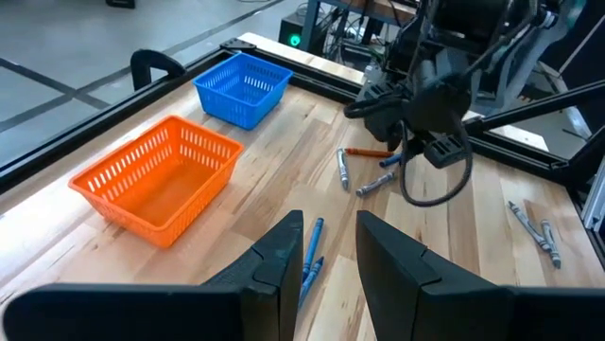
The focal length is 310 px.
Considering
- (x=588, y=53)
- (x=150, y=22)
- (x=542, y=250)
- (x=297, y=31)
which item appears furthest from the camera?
(x=588, y=53)

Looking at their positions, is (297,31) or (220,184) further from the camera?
(297,31)

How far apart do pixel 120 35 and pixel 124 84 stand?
82.4 cm

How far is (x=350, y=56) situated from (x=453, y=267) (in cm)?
273.2

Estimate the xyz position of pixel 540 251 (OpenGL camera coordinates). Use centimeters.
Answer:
(33.7, -11.2, -43.3)

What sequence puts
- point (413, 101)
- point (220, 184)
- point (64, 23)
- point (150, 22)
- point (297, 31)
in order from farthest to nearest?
point (150, 22)
point (64, 23)
point (297, 31)
point (220, 184)
point (413, 101)

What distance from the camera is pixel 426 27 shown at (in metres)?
0.333

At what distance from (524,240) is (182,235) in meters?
0.469

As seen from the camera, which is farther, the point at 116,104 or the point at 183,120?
the point at 116,104

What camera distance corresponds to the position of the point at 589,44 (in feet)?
11.508

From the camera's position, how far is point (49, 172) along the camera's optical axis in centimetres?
36.5

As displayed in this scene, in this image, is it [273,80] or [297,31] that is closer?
[273,80]

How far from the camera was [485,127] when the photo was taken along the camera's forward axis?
0.557 metres

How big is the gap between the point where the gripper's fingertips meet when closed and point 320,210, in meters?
0.300

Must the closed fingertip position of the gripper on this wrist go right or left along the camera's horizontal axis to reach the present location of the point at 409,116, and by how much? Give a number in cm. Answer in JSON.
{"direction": "right", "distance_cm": 10.6}

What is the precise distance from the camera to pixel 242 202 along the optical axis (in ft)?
1.287

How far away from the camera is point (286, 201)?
40.9 cm

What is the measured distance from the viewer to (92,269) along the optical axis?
0.294m

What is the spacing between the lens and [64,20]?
2.535m

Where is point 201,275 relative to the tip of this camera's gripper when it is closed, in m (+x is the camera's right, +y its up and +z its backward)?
(-0.115, -0.085, -0.204)

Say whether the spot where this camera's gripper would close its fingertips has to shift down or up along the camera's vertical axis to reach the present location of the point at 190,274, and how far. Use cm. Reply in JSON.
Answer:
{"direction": "down", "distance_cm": 8.4}

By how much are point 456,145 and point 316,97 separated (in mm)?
306

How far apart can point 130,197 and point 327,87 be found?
42.2 cm

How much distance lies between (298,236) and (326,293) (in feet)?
0.876

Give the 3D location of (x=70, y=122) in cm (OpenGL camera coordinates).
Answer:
(-129.8, 28.0, -168.0)

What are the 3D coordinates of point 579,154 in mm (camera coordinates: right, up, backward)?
(485, 32, -533)

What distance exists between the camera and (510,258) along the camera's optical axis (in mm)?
413
